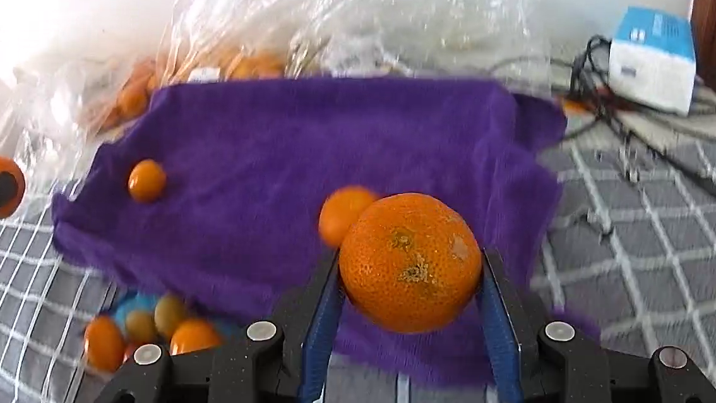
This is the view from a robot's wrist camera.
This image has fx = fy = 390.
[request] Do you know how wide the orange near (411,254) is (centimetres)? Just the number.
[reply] 3.8
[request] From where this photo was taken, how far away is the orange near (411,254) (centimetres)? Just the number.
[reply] 9.8
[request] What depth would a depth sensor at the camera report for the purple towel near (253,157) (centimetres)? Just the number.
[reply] 30.4
